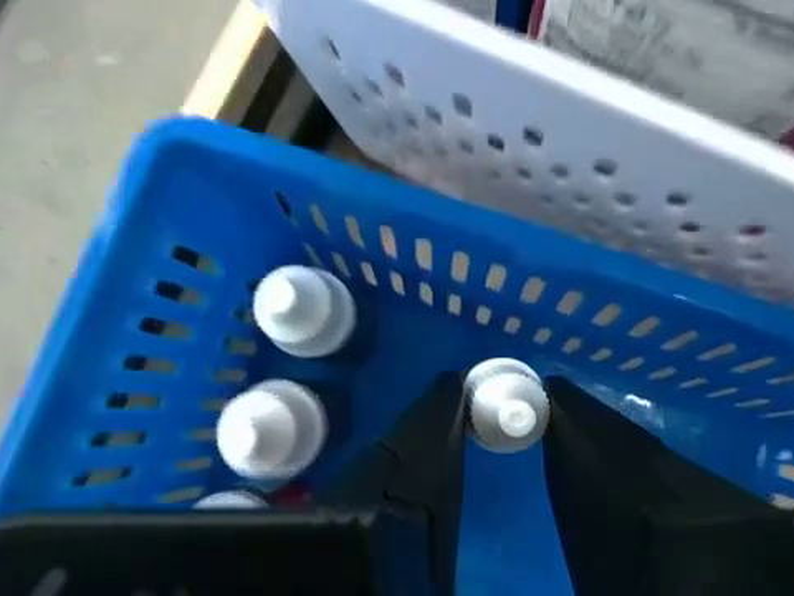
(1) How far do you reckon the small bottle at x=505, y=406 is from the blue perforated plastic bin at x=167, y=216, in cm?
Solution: 6.4
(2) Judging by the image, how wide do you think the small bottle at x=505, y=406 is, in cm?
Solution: 1.3
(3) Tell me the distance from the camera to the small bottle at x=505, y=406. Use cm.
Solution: 9.0
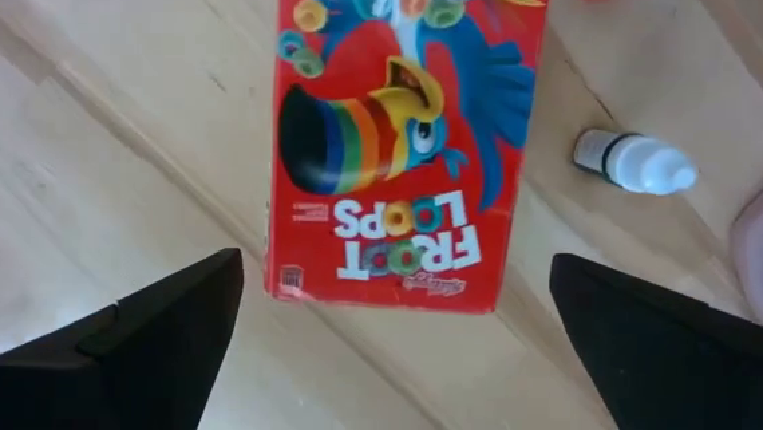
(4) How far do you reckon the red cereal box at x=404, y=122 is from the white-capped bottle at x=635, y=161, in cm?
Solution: 7.2
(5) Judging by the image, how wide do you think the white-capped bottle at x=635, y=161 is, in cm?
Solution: 1.8
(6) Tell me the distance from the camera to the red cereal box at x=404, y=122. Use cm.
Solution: 12.3
